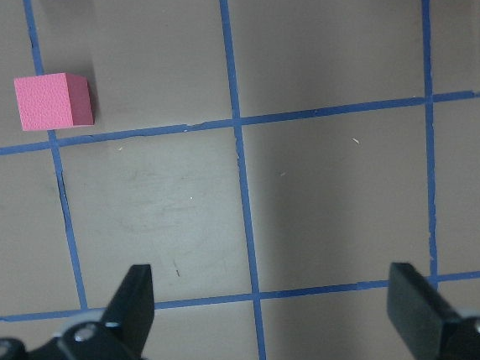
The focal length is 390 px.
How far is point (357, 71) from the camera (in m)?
0.485
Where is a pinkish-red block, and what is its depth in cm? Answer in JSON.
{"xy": [53, 101], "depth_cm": 44.5}
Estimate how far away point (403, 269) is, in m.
0.134
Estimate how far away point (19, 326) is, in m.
0.558
